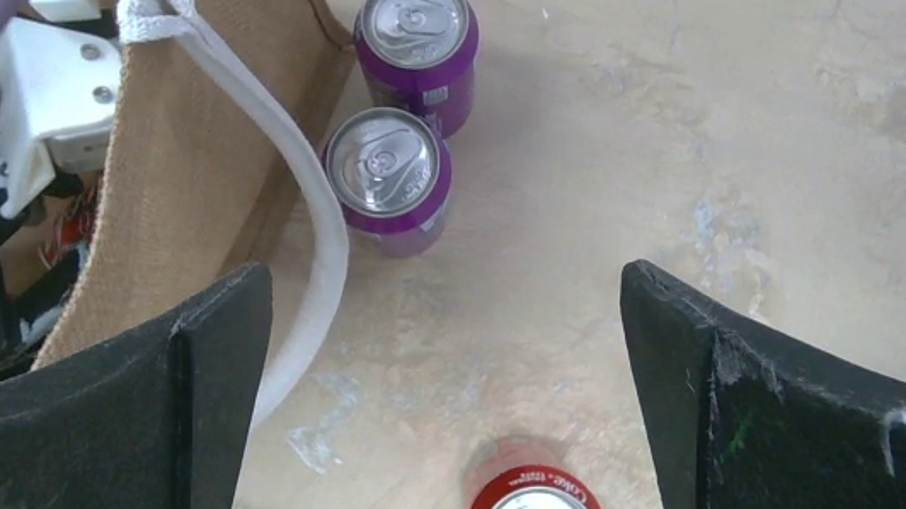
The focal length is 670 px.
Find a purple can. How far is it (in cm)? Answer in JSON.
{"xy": [418, 36], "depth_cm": 33.5}
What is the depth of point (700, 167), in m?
0.435
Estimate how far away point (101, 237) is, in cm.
18.3
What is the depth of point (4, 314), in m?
0.253
